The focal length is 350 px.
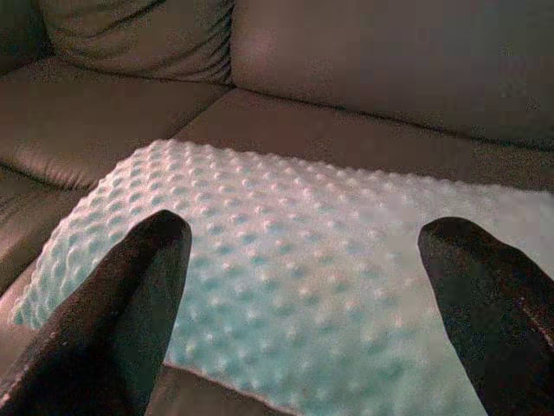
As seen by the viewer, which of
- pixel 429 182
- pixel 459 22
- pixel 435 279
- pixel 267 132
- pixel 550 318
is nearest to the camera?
pixel 550 318

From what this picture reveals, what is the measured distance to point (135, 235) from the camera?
0.277ft

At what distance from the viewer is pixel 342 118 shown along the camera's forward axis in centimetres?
49.4

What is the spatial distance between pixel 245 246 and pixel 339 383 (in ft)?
0.31

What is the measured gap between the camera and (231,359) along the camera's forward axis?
0.20 metres

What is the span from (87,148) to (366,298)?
1.725 feet

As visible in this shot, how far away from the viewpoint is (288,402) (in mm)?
185

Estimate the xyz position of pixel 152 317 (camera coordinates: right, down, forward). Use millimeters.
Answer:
(-26, 23, 71)

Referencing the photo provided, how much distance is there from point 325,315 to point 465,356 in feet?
0.35

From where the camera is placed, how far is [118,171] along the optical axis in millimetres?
314

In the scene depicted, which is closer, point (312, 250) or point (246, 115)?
point (312, 250)

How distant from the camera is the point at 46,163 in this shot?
55.1cm

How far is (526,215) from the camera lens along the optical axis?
0.755 ft

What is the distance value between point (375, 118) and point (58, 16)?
2.391 feet

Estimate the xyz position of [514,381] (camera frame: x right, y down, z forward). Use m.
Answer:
(0.045, 0.034, 0.067)

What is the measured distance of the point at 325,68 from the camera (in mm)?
493

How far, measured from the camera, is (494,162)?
40.4cm

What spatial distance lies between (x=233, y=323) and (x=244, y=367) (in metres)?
0.03

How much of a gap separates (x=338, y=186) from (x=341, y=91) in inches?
11.23

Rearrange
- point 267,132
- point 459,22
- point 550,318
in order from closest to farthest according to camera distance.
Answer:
point 550,318 → point 459,22 → point 267,132

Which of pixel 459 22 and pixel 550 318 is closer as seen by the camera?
pixel 550 318

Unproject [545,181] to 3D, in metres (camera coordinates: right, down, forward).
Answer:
(0.291, -0.026, 0.376)

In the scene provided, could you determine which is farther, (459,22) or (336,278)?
(459,22)
